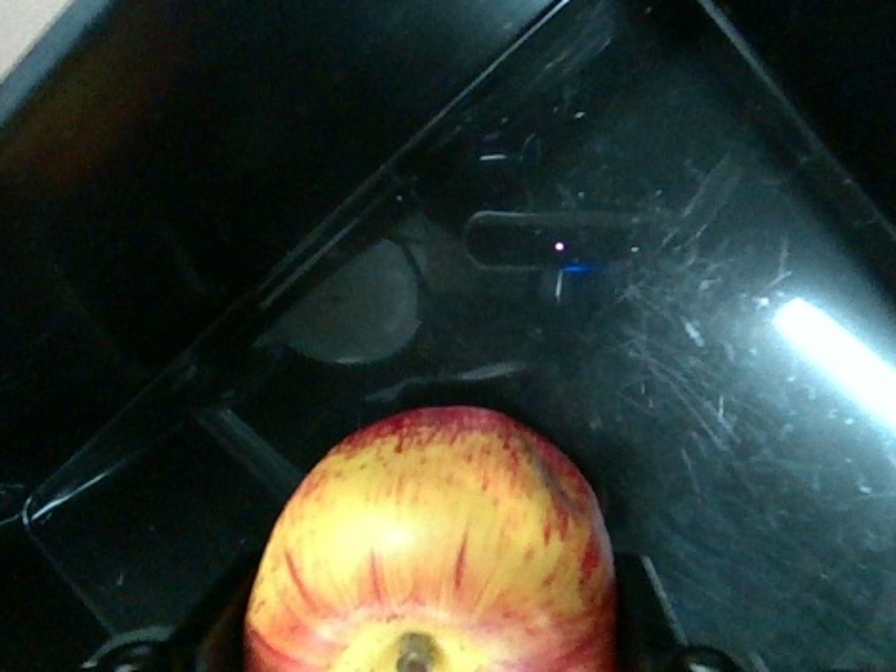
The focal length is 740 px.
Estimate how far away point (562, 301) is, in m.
0.17
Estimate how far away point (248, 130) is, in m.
0.11
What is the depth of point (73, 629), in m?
0.19
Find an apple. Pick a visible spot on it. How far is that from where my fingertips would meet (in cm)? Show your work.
Where the fingertips would meet: pixel (439, 610), depth ≈ 16.4 cm
Apple: pixel (427, 598), depth ≈ 12.0 cm
Forward = object depth - fingertip depth = 12.0 - 16.4 = -4.4 cm
Right of the fingertips ≈ 0.1 cm
Down from the fingertips ≈ -1.9 cm
Distance = √(forward² + right² + down²) = √((-4.4)² + 0.1² + (-1.9)²) = 4.8 cm
